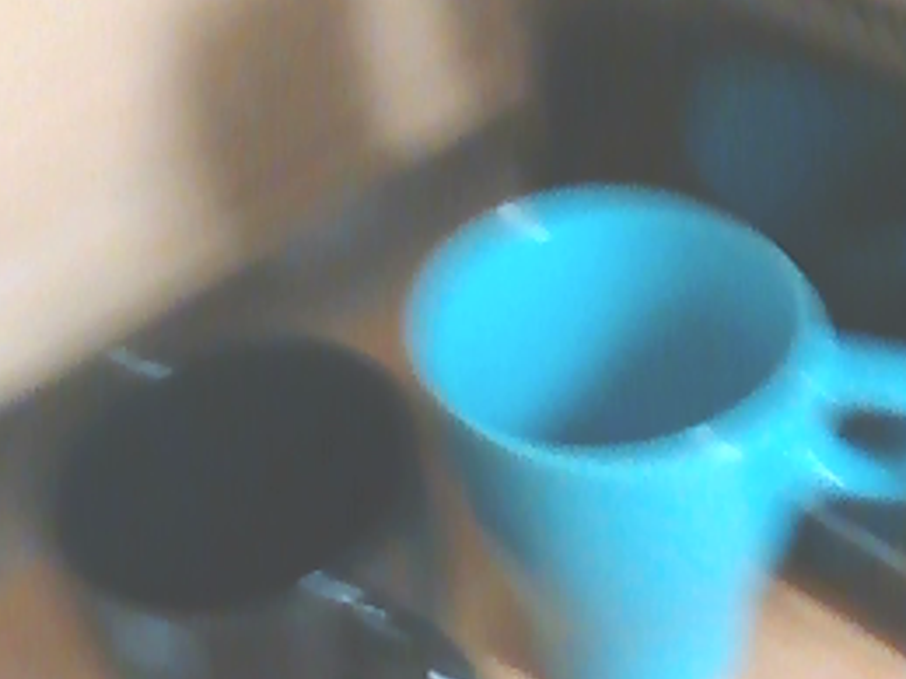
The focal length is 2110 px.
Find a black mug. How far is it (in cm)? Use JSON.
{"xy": [246, 516], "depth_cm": 48.4}
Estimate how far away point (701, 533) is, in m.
0.44
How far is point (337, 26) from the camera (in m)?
0.61
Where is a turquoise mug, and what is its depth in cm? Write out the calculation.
Position in the image: (634, 365)
Opposite edges: (495, 544), (798, 274)
Apparent span = sqrt((798 - 495)^2 + (544 - 274)^2) = 406 px
Real span: about 8.5 cm
Distance = focal length * real span / apparent span = 2110 * 8.5 / 406 = 44.2 cm
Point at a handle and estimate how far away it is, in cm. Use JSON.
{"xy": [869, 376], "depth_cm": 43.4}
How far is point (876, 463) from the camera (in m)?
0.46
